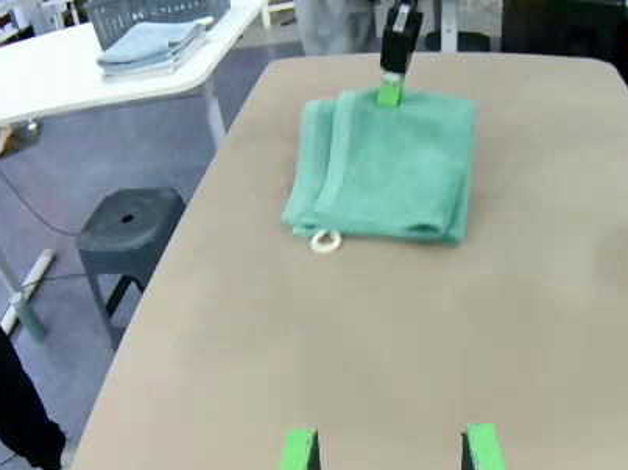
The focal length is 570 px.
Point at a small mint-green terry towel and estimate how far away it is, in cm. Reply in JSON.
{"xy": [384, 170], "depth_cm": 58.5}
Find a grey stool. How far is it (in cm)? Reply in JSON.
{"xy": [123, 237], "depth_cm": 133.9}
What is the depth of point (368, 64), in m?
0.881
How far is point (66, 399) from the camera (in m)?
1.524
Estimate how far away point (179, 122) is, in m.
2.605
